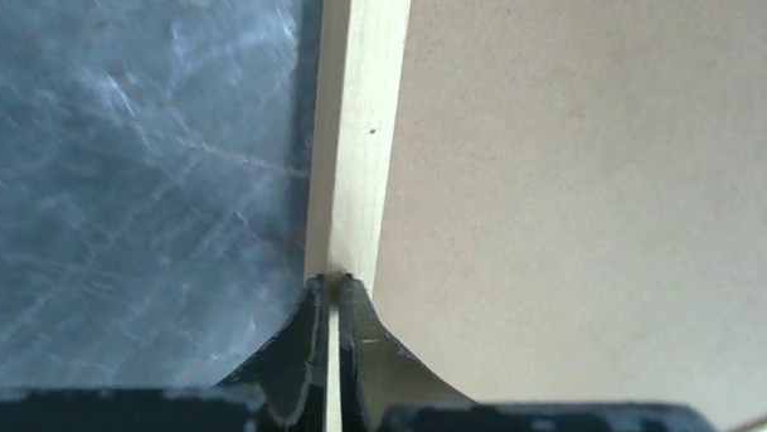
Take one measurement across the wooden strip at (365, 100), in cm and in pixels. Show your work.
Actual span ≈ 2.0 cm
Endpoints: (316, 97), (395, 103)
Apparent span = √((395 - 316)² + (103 - 97)²) = 79 px
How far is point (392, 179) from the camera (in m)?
0.154
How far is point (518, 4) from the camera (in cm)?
14.6
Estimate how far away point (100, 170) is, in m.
0.123
